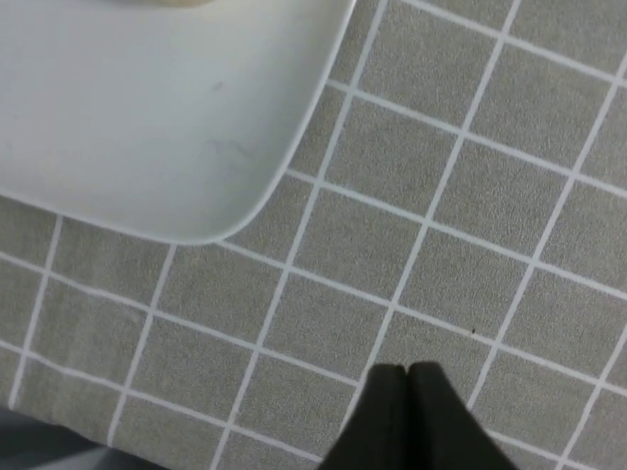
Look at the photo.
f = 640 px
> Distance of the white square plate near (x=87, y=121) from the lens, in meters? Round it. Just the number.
0.27
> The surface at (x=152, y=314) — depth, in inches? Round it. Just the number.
12
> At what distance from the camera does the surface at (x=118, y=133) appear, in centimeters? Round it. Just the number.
27
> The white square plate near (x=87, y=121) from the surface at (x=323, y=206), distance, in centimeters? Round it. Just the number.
10
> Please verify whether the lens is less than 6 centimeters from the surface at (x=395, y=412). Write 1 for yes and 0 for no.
0
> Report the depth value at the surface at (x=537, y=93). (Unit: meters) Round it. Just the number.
0.25
